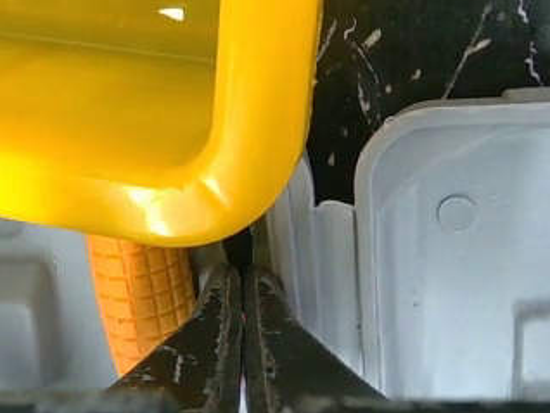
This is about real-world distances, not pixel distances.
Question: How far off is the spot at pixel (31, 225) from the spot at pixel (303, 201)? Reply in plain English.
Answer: The actual distance between the spot at pixel (303, 201) and the spot at pixel (31, 225) is close to 7.0cm.

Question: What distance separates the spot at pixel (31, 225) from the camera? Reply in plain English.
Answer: Measured from the camera, the spot at pixel (31, 225) is 16.7cm away.

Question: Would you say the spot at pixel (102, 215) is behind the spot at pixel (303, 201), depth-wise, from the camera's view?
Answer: nope

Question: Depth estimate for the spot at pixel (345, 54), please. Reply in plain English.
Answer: The spot at pixel (345, 54) has a depth from the camera of 14.4cm.

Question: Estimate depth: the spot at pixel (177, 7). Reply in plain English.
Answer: The camera sees the spot at pixel (177, 7) at a depth of 14.4cm.

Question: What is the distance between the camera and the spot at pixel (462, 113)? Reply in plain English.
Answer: In this image, the depth of the spot at pixel (462, 113) is roughly 13.2cm.

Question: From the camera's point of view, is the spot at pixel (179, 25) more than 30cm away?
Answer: nope

